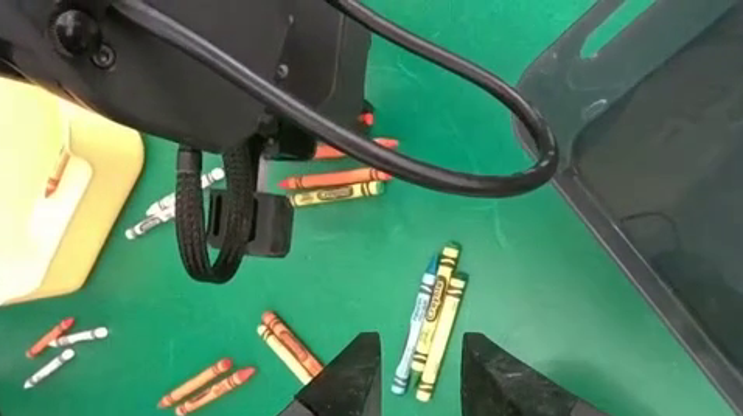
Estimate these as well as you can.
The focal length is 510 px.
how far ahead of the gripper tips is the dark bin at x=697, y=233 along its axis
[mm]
137
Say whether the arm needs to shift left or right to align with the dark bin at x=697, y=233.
right
